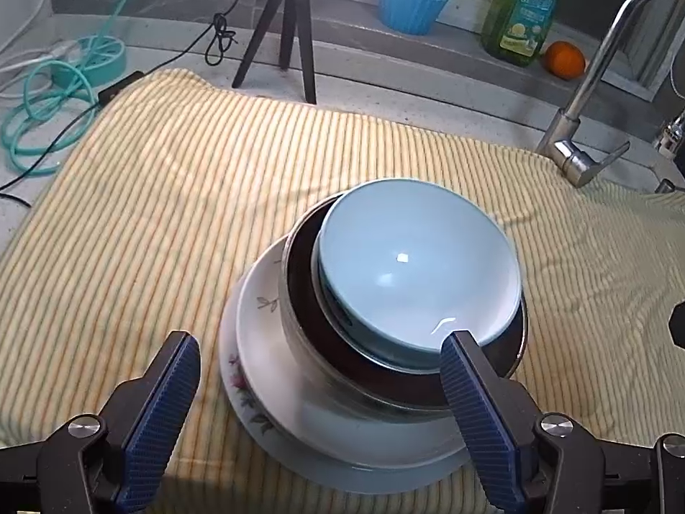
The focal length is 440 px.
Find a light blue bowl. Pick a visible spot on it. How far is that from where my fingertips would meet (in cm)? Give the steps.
Where the fingertips would meet: at (321, 336), depth ≈ 13.1 cm
Light blue bowl: at (414, 261), depth ≈ 22.1 cm
Forward = object depth - fingertip depth = 22.1 - 13.1 = 9.0 cm
Right of the fingertips ≈ 4.7 cm
Down from the fingertips ≈ -1.4 cm
Distance = √(forward² + right² + down²) = √(9.0² + 4.7² + (-1.4)²) = 10.2 cm
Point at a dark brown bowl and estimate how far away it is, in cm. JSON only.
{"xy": [398, 389], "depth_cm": 18.6}
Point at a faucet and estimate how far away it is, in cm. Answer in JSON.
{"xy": [578, 168], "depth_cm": 48.7}
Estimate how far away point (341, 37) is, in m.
0.602
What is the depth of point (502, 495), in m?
0.067
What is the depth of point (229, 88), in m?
0.571
